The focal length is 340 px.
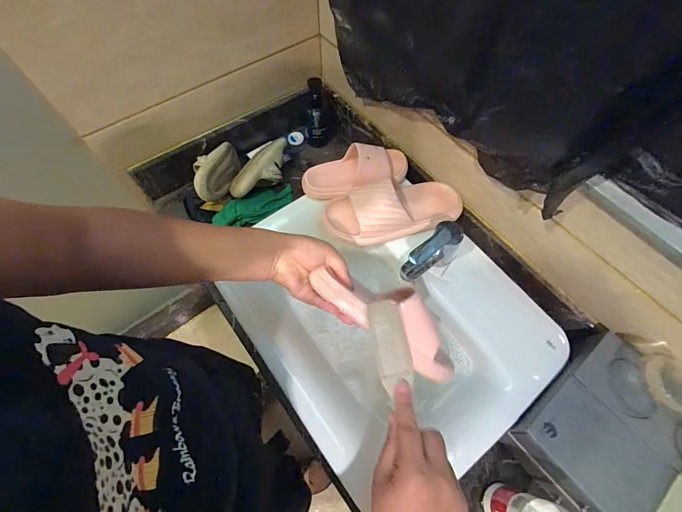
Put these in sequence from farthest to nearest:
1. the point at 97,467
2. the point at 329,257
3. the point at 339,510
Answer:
1. the point at 339,510
2. the point at 329,257
3. the point at 97,467

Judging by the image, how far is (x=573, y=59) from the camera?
359mm

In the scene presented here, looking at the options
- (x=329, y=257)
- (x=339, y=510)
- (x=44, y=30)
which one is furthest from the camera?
(x=339, y=510)

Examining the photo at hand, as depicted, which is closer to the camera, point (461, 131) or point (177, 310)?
point (461, 131)

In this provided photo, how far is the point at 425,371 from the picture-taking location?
16.09 inches

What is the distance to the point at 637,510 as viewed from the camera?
0.443 m

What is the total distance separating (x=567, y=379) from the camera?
0.519 metres

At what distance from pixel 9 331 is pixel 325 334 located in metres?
0.481

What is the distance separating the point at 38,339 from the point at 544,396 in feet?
2.055

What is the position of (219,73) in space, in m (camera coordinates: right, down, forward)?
(-0.257, -0.385, 0.712)

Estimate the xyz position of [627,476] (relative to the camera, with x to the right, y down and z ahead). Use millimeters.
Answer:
(389, 298, 458)

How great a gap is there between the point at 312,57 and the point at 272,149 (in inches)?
9.49

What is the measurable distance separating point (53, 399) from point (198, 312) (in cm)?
124.2

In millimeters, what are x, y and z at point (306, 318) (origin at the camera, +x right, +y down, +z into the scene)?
(-66, 119, 640)

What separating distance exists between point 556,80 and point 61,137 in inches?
31.07

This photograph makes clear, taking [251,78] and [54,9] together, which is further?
[251,78]

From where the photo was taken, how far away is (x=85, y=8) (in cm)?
51.1

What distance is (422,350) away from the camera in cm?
41.2

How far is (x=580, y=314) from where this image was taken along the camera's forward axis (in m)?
0.599

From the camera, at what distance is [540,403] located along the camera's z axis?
531mm

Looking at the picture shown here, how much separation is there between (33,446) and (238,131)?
0.748m

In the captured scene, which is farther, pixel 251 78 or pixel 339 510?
pixel 339 510

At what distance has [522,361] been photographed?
0.563 metres
